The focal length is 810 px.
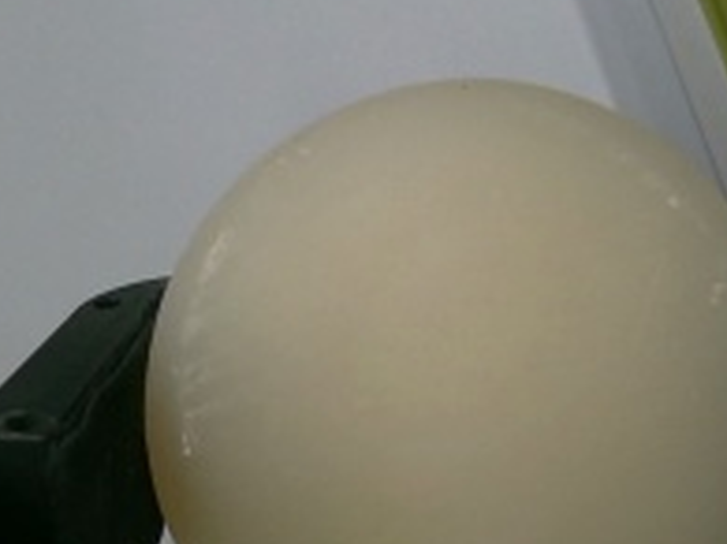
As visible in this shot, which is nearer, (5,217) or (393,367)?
(393,367)

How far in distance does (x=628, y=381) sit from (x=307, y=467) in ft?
0.10

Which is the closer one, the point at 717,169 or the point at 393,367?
the point at 393,367

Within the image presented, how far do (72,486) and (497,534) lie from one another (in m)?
0.04

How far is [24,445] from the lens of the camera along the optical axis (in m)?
0.06

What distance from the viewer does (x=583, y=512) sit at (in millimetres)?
72

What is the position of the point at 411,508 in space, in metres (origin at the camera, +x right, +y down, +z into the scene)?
(0.004, 0.021, 0.073)

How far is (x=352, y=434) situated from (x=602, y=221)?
0.098 feet

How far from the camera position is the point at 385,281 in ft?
0.24

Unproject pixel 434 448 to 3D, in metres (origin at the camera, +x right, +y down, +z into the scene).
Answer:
(0.006, 0.016, 0.072)

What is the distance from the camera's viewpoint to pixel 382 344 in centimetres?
7.4

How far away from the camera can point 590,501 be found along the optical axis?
0.235ft

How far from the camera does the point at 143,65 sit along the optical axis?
190 mm

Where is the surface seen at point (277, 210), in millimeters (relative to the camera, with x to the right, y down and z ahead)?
(-8, -6, 77)

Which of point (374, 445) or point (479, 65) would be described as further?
point (479, 65)

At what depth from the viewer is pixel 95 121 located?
18.7cm

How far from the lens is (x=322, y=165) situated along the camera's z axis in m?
0.08

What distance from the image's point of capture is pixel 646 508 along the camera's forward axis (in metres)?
0.07

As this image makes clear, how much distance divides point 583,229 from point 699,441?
0.02m

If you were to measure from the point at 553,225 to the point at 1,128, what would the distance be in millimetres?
156

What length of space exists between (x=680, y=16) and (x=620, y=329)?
0.443ft
